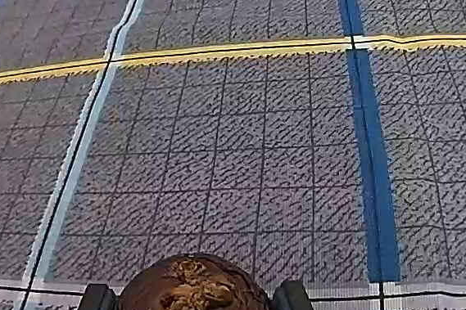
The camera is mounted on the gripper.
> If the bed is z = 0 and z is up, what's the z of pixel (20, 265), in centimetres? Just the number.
0.0
